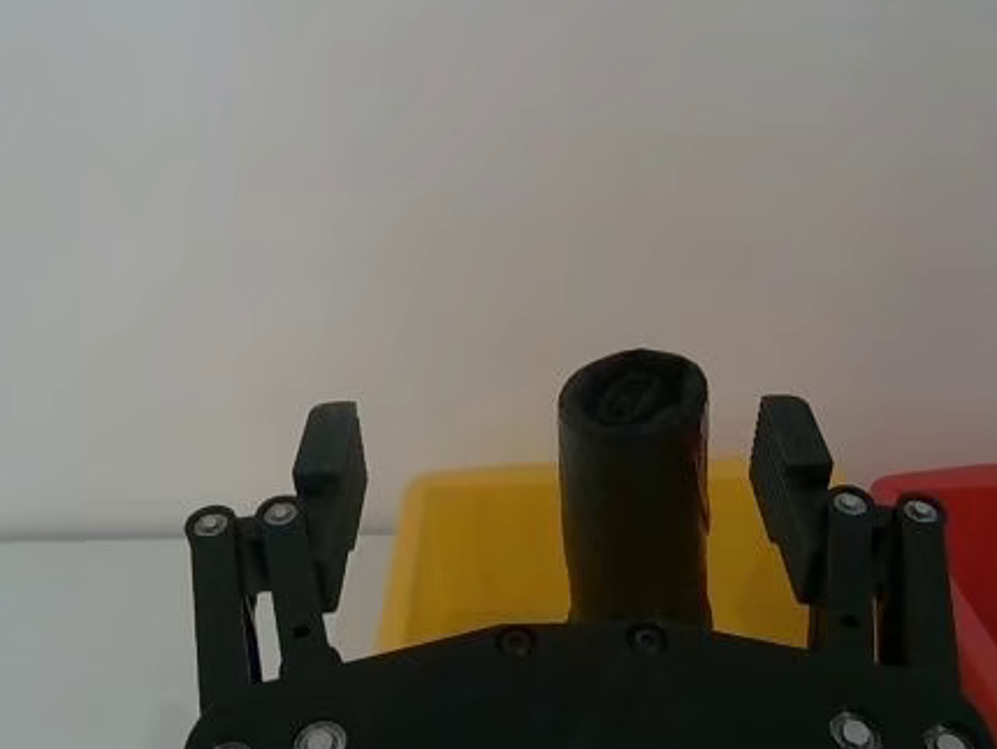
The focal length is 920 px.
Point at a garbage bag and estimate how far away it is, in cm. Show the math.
Pixel: (641, 492)
Edges: (560, 490), (706, 488)
Apparent size = √((706 - 560)² + (490 - 488)²) = 146 px
Real size ≈ 4.1 cm
Depth = focal length × real size / apparent size = 920 × 4.1 / 146 = 25.8 cm
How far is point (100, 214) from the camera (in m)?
0.428
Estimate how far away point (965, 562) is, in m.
0.404
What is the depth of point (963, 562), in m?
0.404
